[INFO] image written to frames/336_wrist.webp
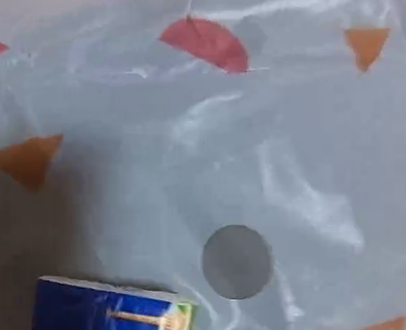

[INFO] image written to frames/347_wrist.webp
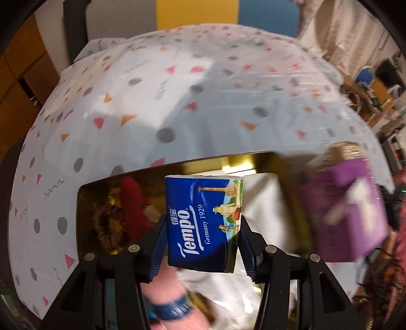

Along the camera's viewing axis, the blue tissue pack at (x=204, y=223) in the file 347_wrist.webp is 3.6 in out.
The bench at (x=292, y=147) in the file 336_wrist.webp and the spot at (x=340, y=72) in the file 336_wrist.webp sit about 1.9 in from each other.
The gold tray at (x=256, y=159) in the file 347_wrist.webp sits 7.7 in from the camera.
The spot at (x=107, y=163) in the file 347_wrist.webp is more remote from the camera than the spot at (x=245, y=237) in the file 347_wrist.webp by 5.4 in.
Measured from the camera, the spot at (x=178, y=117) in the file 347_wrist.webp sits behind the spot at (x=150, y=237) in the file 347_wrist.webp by 7.2 in.
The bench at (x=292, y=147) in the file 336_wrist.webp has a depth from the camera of 6.3 in.
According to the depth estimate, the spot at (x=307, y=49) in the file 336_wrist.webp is 6.8 in from the camera.
